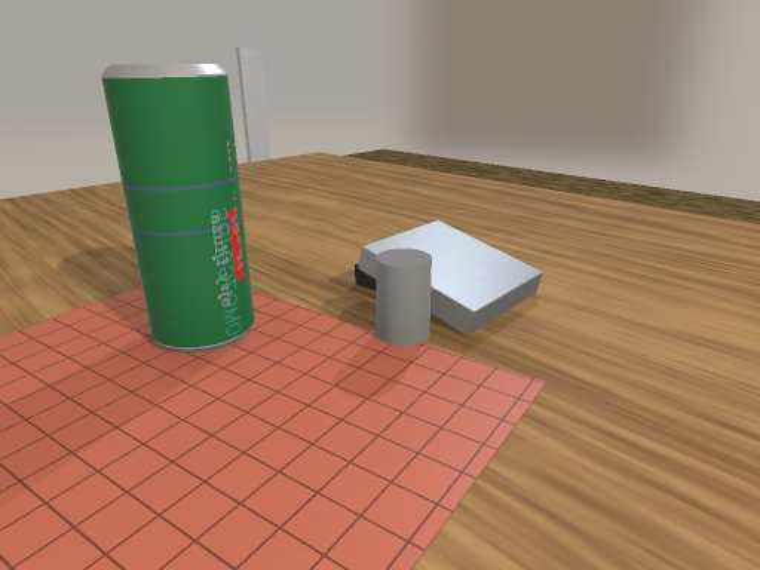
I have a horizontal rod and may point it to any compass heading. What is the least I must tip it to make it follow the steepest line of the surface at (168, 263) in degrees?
90°
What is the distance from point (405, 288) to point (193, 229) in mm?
102mm
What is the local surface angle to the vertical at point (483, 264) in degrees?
77°
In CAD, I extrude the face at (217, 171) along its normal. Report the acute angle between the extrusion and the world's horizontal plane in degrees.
0°
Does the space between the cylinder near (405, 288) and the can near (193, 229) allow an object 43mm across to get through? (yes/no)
yes
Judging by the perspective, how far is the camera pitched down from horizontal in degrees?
23°
